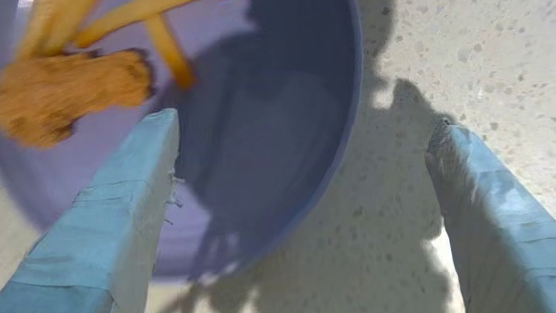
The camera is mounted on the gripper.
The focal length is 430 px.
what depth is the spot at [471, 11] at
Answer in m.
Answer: About 0.183 meters.
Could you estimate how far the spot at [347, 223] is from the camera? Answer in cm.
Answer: It's roughly 20.2 centimeters from the lens.
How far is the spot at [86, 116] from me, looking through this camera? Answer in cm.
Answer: The spot at [86, 116] sits about 22.3 centimeters away.
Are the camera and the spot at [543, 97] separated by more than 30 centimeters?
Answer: No.
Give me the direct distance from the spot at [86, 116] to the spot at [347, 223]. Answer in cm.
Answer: Approximately 14.6 centimeters.
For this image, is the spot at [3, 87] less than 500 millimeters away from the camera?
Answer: Yes.
